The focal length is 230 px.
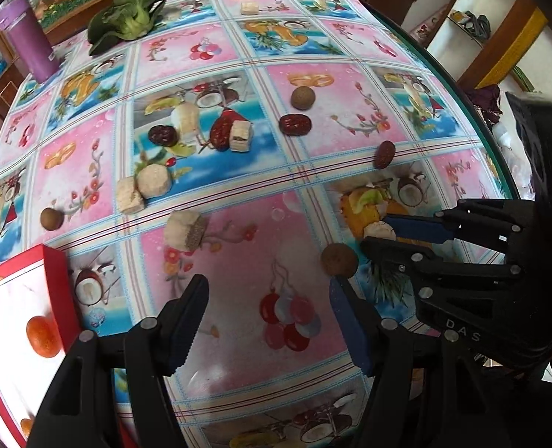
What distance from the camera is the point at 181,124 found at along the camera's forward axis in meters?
0.179

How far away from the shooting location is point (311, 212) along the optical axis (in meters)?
0.170

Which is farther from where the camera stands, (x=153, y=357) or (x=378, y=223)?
(x=378, y=223)

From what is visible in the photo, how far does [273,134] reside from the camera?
18.6 centimetres

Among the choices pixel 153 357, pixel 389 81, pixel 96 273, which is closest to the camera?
pixel 153 357

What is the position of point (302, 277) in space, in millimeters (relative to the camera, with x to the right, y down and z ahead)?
(18, 37, 155)

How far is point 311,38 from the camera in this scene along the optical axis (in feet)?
0.797

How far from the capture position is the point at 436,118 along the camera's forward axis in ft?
0.756

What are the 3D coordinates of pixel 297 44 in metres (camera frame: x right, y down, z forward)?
(0.031, -0.236, 0.233)

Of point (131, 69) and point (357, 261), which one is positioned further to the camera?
point (131, 69)

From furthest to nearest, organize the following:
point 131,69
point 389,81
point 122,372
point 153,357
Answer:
point 389,81 > point 131,69 > point 122,372 > point 153,357

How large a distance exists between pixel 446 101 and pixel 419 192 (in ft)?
0.726

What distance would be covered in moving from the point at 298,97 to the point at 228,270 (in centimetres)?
15.8

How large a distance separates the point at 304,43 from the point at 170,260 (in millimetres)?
303

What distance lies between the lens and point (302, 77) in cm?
21.2

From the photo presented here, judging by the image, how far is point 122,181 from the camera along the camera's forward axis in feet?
0.443

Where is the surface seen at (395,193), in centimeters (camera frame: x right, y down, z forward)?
(10.8, -2.7, 18.5)

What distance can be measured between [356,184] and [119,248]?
196 millimetres

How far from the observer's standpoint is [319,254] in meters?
0.161

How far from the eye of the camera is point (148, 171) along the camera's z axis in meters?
0.149

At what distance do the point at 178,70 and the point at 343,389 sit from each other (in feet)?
1.119

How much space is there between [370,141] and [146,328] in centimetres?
22.3
